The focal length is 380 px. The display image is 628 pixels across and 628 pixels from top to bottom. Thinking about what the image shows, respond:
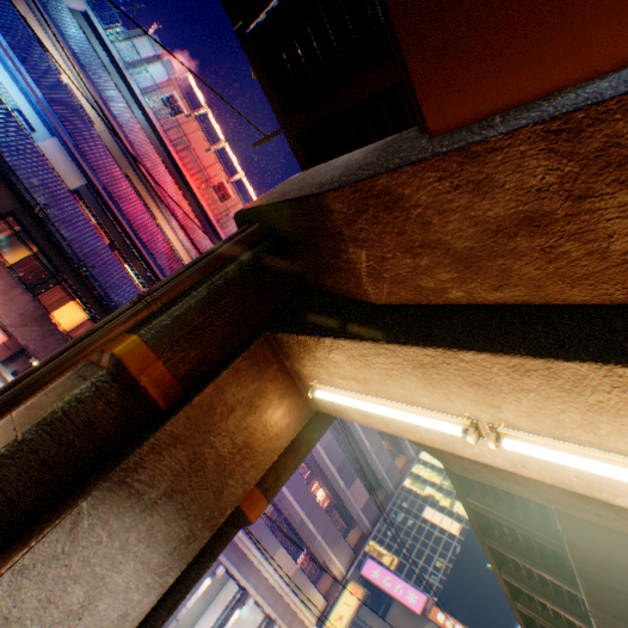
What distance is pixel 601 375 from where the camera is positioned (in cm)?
255

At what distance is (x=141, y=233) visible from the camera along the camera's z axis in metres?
18.1

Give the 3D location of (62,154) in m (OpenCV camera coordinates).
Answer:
(-11.27, -7.16, 16.52)

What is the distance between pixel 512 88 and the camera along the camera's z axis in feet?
10.1

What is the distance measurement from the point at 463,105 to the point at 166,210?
796 inches

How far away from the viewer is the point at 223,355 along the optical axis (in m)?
5.17

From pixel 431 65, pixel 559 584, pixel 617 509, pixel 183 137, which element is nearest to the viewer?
pixel 431 65

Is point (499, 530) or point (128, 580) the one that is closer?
point (128, 580)

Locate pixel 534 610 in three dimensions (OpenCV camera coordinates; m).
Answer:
(6.88, 9.27, 12.62)

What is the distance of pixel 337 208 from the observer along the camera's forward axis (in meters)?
3.93

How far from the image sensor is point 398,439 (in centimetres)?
2924

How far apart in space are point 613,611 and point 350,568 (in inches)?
871

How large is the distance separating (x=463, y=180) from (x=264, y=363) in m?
3.39

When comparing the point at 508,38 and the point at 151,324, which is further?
the point at 151,324

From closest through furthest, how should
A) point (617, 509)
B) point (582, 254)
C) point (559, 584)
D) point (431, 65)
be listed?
1. point (582, 254)
2. point (431, 65)
3. point (617, 509)
4. point (559, 584)

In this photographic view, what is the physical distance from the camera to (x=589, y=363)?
255cm

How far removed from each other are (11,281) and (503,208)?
622 inches

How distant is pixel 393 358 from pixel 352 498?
25.0 metres

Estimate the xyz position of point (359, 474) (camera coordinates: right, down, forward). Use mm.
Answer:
(3334, 11753, 28836)

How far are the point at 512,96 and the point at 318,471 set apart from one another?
1009 inches

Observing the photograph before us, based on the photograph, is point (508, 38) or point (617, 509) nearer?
point (508, 38)

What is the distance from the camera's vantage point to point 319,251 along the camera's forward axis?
4852 mm

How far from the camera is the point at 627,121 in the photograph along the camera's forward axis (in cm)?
215
